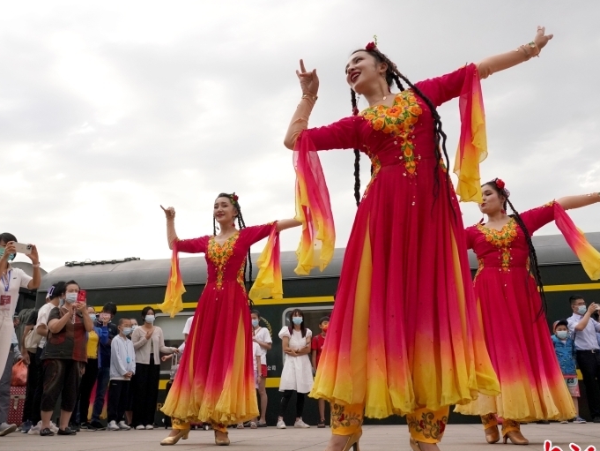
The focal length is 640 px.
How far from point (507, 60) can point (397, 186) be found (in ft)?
3.32

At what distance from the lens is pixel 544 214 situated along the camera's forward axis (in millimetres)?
6141

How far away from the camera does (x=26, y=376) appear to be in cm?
1073

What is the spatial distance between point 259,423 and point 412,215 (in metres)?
9.02

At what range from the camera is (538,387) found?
18.3 ft

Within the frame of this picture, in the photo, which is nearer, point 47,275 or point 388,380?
point 388,380

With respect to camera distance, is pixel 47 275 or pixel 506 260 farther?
pixel 47 275

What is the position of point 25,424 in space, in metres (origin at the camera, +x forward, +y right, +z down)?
(9.17, -4.05, 2.94)

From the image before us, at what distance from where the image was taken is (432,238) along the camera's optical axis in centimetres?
358

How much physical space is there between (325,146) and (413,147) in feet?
1.72

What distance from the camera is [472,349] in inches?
134

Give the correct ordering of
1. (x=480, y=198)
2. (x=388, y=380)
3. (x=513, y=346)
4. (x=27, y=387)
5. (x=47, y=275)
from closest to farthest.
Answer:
(x=388, y=380)
(x=480, y=198)
(x=513, y=346)
(x=27, y=387)
(x=47, y=275)

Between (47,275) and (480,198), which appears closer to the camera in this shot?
(480,198)

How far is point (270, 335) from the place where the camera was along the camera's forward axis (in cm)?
1171

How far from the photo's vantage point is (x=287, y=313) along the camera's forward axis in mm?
11964

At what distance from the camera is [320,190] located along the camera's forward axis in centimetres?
404

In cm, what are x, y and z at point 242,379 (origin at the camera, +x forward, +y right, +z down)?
(640, -58, 155)

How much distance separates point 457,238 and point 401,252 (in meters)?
0.36

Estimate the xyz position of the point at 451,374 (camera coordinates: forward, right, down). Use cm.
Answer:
(326, 77, 76)

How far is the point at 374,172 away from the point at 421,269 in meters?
0.68

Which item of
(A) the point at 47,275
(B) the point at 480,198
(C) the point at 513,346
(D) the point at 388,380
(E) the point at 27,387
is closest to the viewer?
(D) the point at 388,380

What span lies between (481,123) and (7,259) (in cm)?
506

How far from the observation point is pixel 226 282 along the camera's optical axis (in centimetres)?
665
